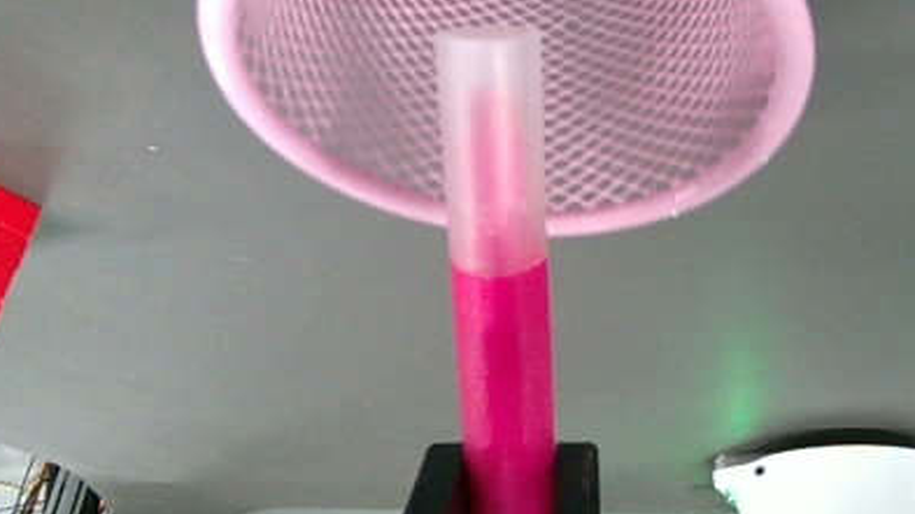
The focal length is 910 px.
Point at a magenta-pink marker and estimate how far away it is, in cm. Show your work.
Position in the image: (497, 396)
Endpoints: (458, 387), (554, 381)
Size in pixels = sqrt((554 - 458)^2 + (387 - 381)^2) = 96 px
True size ≈ 1.5 cm
Depth = focal length * true size / size in pixels = 910 * 1.5 / 96 = 14.2 cm
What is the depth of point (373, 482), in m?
0.774
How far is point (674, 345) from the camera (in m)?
0.470
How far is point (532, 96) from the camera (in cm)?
12.4
